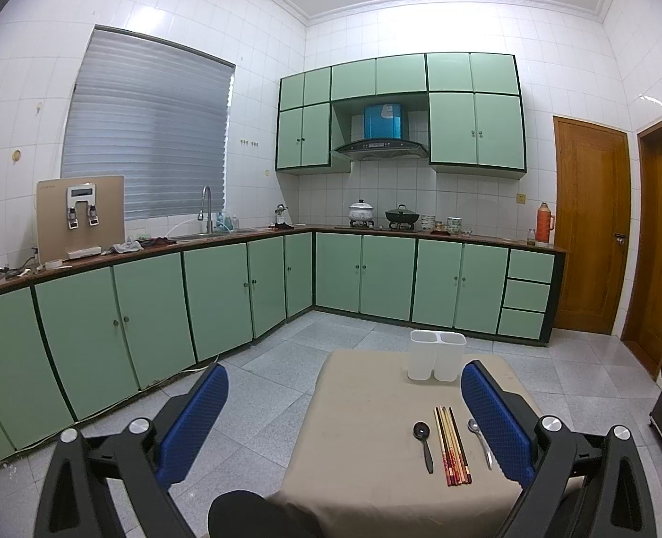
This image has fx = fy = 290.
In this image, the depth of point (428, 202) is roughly 8.5 feet.
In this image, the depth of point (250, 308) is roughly 6.4 feet.
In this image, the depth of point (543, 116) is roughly 6.1 feet.
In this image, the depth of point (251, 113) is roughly 8.0 feet.
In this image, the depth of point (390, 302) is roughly 7.9 feet.
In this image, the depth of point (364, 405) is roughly 2.1 feet.
